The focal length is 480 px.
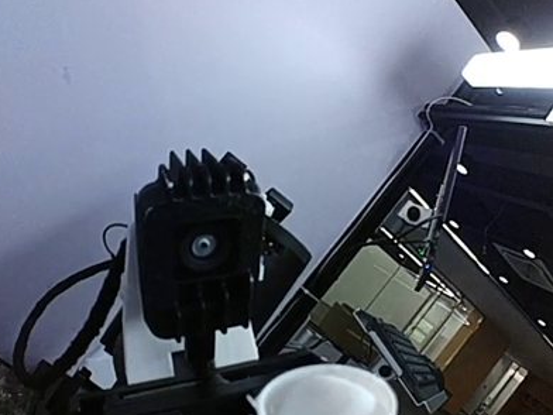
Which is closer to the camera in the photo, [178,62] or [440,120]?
[178,62]

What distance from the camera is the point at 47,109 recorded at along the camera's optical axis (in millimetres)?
642

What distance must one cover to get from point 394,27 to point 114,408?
75.2 cm

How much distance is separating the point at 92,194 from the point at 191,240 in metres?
0.599

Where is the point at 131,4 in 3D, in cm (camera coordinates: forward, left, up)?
(64.5, 21.4, 29.3)

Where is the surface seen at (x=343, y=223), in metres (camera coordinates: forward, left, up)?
(0.797, -0.111, -0.027)

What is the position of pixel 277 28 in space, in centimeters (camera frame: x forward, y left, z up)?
(70.7, 0.2, 27.2)

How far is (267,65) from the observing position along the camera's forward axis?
0.715 m

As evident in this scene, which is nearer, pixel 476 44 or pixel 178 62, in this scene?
pixel 178 62

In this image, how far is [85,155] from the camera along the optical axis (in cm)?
67.0

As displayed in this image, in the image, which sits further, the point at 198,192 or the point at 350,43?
the point at 350,43

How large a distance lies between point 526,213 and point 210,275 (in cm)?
495.7

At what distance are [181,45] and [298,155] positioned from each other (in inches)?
9.73

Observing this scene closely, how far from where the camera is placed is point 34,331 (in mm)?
685

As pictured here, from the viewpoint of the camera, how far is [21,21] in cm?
60.6

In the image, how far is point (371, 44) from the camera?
751 mm

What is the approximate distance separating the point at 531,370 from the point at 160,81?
5.759 metres

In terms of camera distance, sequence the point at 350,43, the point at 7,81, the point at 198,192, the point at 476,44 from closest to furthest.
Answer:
the point at 198,192 → the point at 7,81 → the point at 350,43 → the point at 476,44

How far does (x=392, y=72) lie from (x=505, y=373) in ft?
17.095

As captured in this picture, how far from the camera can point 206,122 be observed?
70.8 cm

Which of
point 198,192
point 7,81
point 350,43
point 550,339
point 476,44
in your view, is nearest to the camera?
point 198,192

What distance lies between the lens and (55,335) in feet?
2.284

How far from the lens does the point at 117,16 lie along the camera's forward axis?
64.3 centimetres
